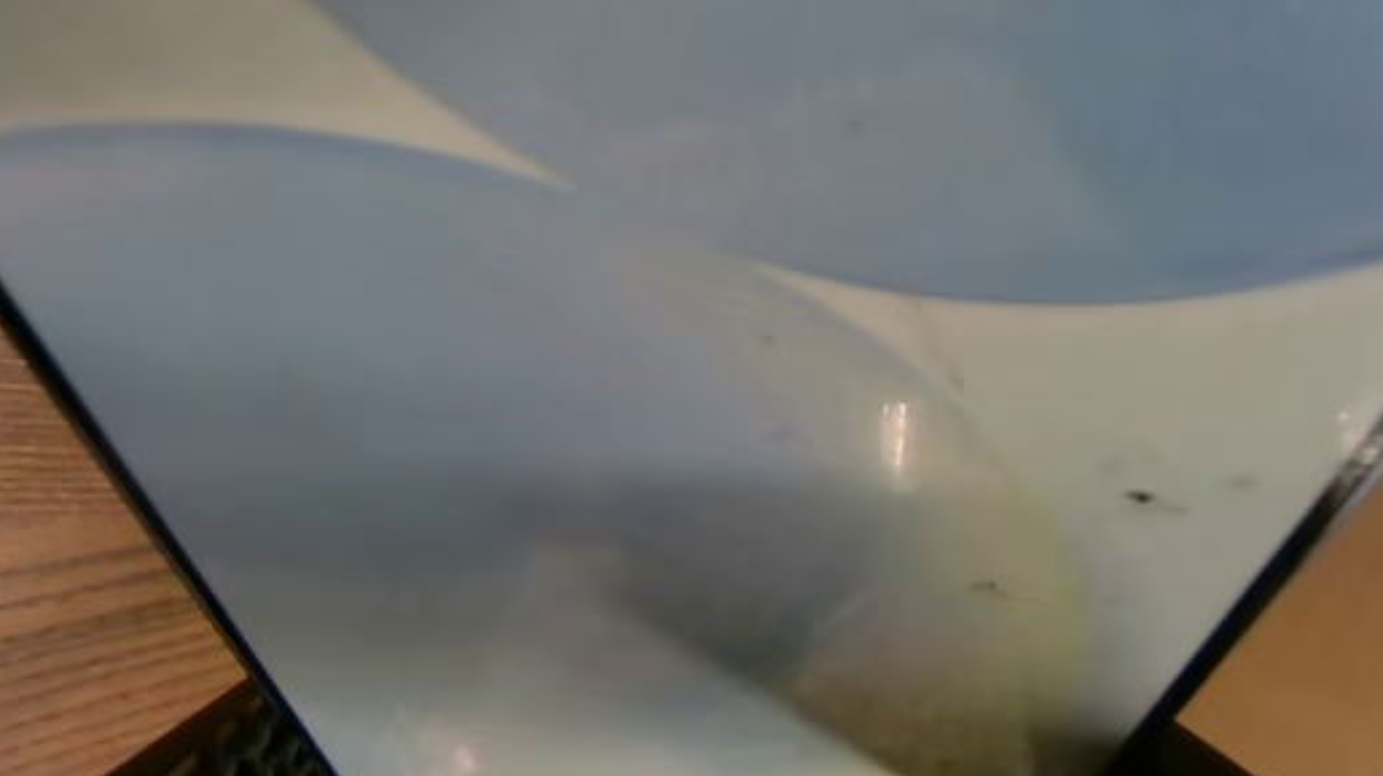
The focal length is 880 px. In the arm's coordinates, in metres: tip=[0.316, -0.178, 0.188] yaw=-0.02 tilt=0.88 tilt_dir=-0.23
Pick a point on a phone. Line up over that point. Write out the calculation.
Phone: at (739, 320)
Spot straight below the gripper: (699, 700)
Offset right in the image: about -0.009 m (measured in the arm's xy plane; from this camera angle, the point appears right of the landing spot)
Offset up in the image: about 0.056 m
Image right, in the arm's axes = (cos(yaw), sin(yaw)) = (cos(-0.02), sin(-0.02)) = (1.000, -0.020)
Image up, in the arm's axes = (-sin(yaw), cos(yaw)) = (0.020, 1.000)
Move = offset right * image right + offset up * image up = -0.009 * (1.000, -0.020) + 0.056 * (0.020, 1.000) = (-0.008, 0.056) m
Target = tip + move = (0.316, -0.178) + (-0.008, 0.056) = (0.308, -0.122) m
Length of the move = sqrt((-0.008)^2 + 0.056^2) = 0.057 m
Lined up already (within 0.02 m)? 0.057 >= 0.02, so no
